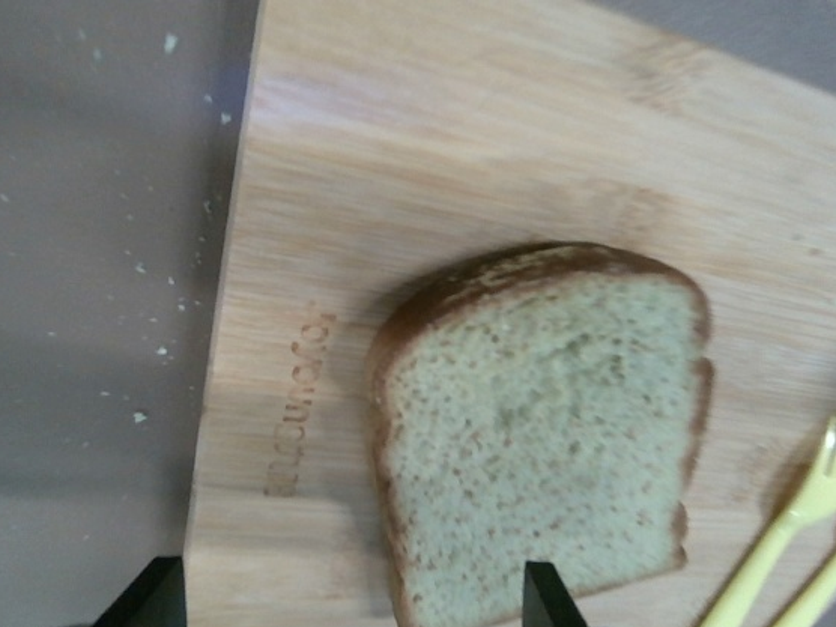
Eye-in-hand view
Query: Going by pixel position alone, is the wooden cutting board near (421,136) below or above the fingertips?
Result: Above.
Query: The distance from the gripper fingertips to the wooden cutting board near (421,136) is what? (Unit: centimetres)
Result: About 11.8 cm.
